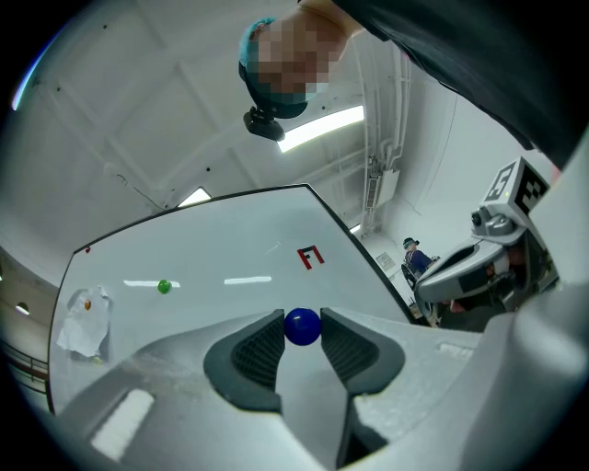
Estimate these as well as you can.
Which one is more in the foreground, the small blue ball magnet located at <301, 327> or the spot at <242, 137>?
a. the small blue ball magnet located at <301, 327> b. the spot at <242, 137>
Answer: a
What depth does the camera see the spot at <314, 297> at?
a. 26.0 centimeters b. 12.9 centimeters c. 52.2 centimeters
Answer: a
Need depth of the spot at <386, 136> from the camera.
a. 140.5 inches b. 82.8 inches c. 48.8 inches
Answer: b
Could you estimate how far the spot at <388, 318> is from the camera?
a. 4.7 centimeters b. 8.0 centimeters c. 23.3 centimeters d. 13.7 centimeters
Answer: c
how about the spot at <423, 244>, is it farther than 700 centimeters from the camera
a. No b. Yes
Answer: a
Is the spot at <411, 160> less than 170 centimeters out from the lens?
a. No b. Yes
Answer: a
